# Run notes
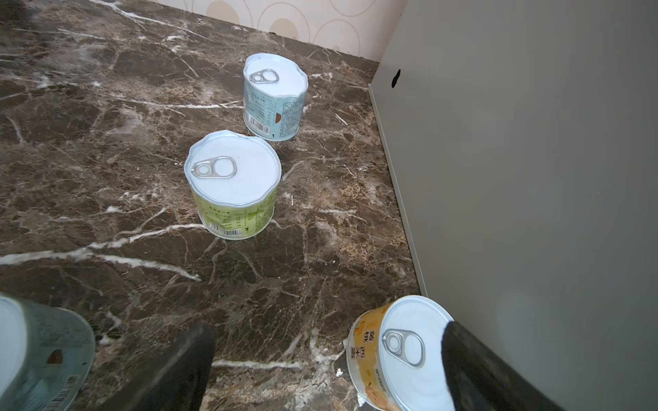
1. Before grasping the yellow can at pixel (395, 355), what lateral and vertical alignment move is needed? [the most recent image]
right by 49 mm, then down by 69 mm
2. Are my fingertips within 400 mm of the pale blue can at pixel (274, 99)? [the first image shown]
yes
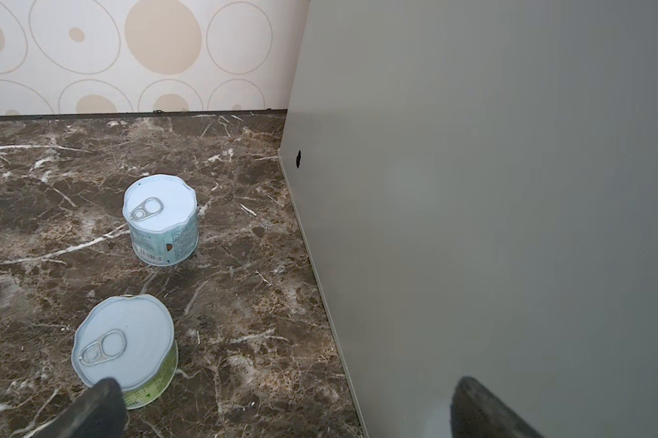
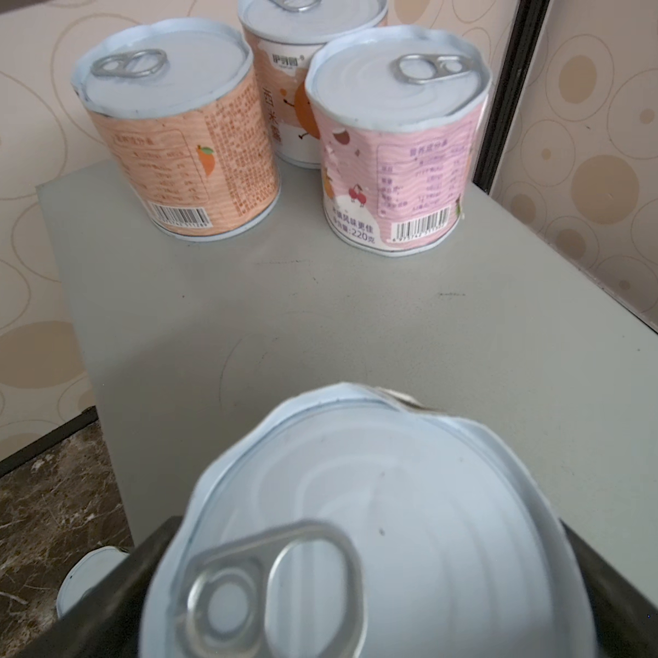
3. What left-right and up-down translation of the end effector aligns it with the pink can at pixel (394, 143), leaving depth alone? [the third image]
right by 13 mm, then up by 84 mm
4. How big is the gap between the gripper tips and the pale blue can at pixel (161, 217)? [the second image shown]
around 279 mm
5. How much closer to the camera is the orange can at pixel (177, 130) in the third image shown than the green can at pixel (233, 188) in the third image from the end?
40 mm
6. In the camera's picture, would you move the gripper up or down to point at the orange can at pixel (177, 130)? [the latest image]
up
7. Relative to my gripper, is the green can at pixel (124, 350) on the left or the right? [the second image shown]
left
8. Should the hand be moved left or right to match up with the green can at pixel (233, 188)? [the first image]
left
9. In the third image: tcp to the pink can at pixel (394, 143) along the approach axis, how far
around 89 mm
